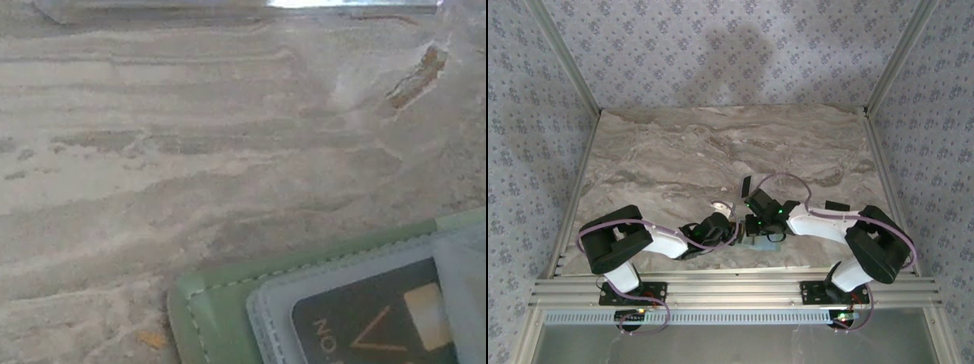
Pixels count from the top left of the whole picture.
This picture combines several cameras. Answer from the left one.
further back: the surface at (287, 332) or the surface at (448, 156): the surface at (448, 156)
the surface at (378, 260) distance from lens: 11.2 cm
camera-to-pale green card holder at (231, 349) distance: 10.0 cm
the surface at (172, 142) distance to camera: 11.4 cm
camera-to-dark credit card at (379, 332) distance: 10.5 cm
